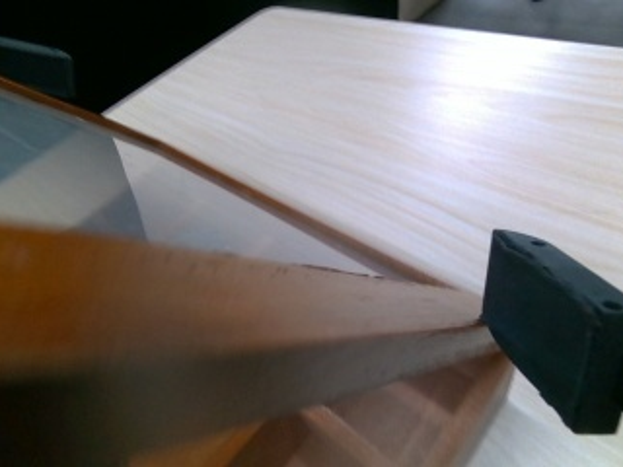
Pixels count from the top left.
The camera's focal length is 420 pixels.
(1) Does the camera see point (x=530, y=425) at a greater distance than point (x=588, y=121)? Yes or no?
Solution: no
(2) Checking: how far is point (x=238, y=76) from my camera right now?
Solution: 0.486 metres
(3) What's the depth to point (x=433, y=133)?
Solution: 0.336 metres
